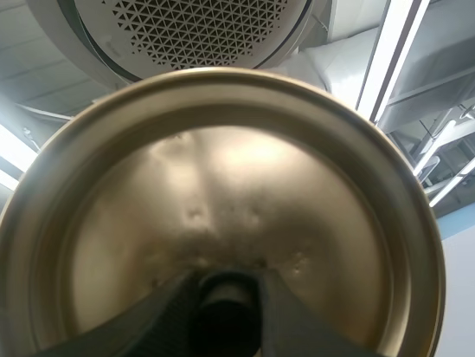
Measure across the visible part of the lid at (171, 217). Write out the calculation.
True size ≈ 16.8 cm
Endpoints: (5, 210), (436, 230)
Apparent size = √((436 - 5)² + (230 - 210)²) = 431 px
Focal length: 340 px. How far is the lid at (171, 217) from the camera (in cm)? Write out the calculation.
Distance = focal length × true size / apparent size = 340 × 16.8 / 431 = 13.3 cm
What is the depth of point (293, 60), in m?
2.01
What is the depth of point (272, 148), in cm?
13.3
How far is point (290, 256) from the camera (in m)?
0.14
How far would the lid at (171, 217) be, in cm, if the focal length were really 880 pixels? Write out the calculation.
Distance = focal length × true size / apparent size = 880 × 16.8 / 431 = 34.3 cm
